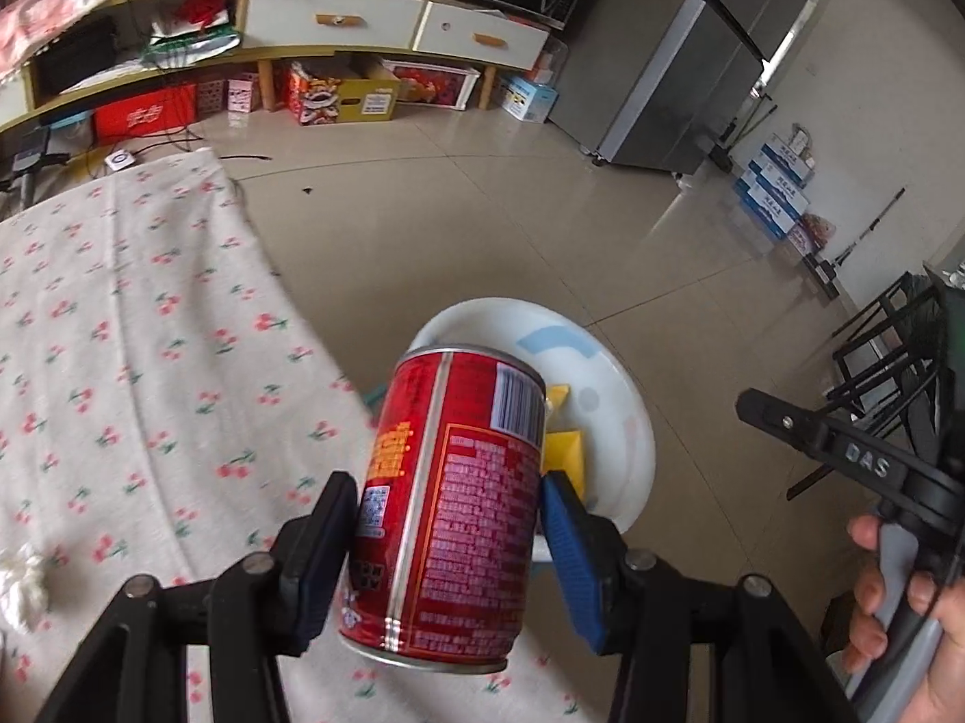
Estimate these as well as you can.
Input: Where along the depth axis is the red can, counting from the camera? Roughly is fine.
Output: 84 mm
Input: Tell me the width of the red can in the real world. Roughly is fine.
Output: 42 mm
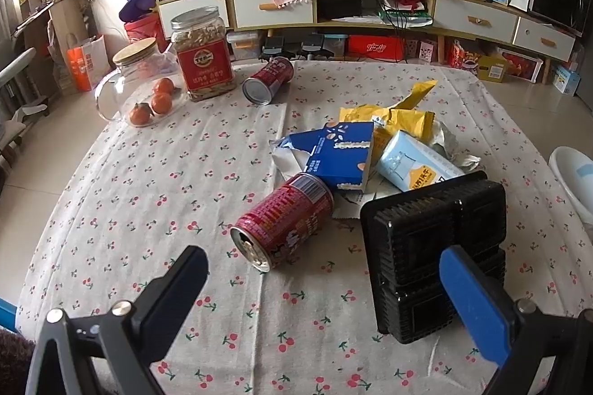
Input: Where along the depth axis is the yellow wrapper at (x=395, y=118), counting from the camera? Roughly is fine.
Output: 295 mm
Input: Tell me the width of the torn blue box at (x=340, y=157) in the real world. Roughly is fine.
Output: 60 mm
